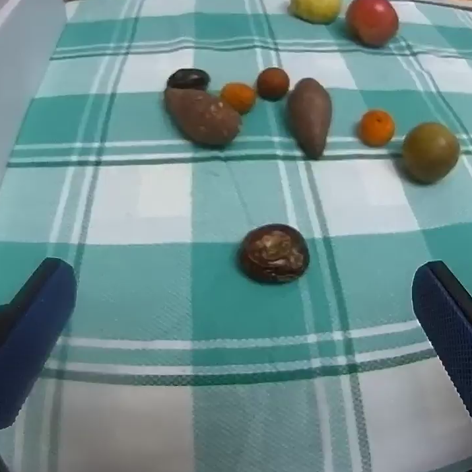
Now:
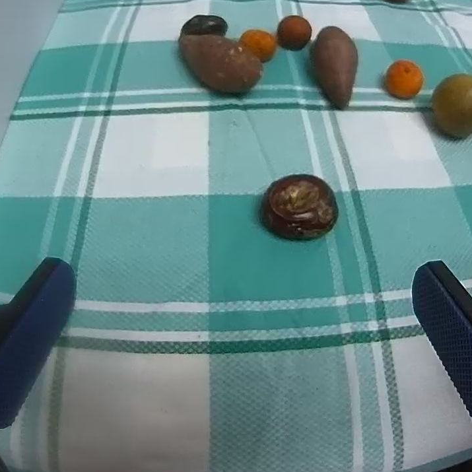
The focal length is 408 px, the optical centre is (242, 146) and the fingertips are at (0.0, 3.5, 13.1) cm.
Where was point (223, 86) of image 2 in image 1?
[205, 139]
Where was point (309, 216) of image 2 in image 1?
[282, 263]
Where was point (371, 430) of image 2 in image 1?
[341, 452]
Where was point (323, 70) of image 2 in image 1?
[299, 122]
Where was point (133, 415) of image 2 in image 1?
[123, 439]
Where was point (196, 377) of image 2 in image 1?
[180, 406]
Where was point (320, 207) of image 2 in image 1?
[292, 255]
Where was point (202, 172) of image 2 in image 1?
[185, 221]
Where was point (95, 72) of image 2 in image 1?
[86, 122]
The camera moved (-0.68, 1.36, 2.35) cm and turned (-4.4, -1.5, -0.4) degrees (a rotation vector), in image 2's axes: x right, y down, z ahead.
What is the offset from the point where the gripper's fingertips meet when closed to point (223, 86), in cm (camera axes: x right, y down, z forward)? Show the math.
Same point in image 1: (205, 139)
Lens distortion: small
With the camera's turn undone = (205, 139) rotated by (4.4, 1.5, 0.4) degrees = (216, 107)
Disparity in y = 107 - 86 = 21 px
Pixels from centre = 107 - 146 = -39 px
Depth = (focal length * move down - pixels from centre * move ahead) / disparity = (408 * 1.36 - (-39) * 2.35) / 21 = (554.88 - (-91.65)) / 21 = 646.53 / 21 = 30.8 cm
Right of the camera = (x - centre x) * depth / focal length = (223 - 242) * 30.8 / 408 = -1.4 cm
Down from the camera = (y - centre y) * depth / focal length = (86 - 146) * 30.8 / 408 = -4.5 cm
From the fingertips = (right, down, depth) - fingertips = (-1.4, -4.5, 30.8) - (0.0, 3.5, 13.1) = (-1.4, -8.0, 17.7) cm
Between the fingers? no
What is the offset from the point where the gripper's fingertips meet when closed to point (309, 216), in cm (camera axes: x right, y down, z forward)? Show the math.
Same point in image 1: (282, 263)
Lens distortion: small
With the camera's turn undone = (282, 263) rotated by (4.4, 1.5, 0.4) degrees = (291, 230)
Disparity in x = 291 - 309 = -18 px
Pixels from centre = 291 - 242 = 49 px
Depth = (focal length * move right - pixels from centre * move ahead) / disparity = (408 * (-0.68) - 49 * 2.35) / (-18) = (-277.44 - 115.15) / (-18) = -392.59 / (-18) = 21.8 cm
Right of the camera = (x - centre x) * depth / focal length = (309 - 242) * 21.8 / 408 = 3.6 cm
Down from the camera = (y - centre y) * depth / focal length = (216 - 146) * 21.8 / 408 = 3.7 cm
From the fingertips = (right, down, depth) - fingertips = (3.6, 3.7, 21.8) - (0.0, 3.5, 13.1) = (3.6, 0.2, 8.7) cm
Between the fingers? no
